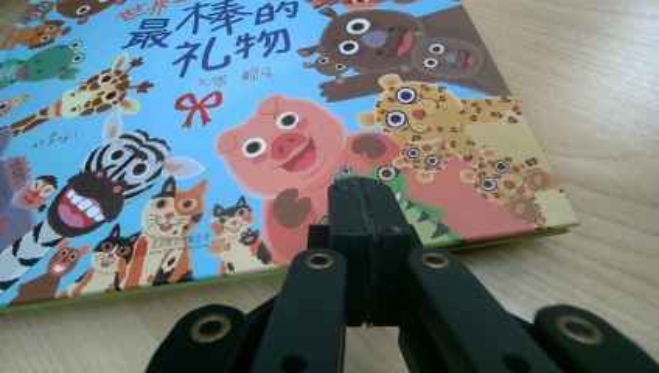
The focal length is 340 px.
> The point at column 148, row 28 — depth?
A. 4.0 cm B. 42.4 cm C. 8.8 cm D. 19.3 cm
D
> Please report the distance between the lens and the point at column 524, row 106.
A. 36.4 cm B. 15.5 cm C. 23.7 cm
B
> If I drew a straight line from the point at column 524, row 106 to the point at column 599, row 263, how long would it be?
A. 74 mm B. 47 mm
A
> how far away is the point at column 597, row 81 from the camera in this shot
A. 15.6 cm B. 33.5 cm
A
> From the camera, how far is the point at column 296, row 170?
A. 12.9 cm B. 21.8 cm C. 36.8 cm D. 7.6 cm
A
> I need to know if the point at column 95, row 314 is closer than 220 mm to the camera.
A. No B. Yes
B
